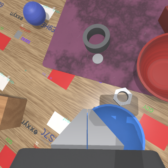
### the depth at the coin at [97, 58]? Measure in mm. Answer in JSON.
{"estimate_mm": 224}

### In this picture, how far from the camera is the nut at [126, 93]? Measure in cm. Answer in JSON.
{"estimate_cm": 19.4}

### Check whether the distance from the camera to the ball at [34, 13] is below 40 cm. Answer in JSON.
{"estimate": true}

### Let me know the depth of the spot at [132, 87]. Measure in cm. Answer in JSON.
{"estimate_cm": 20.4}

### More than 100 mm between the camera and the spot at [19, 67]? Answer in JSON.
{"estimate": true}

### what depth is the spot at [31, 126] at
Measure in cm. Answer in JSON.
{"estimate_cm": 22.7}

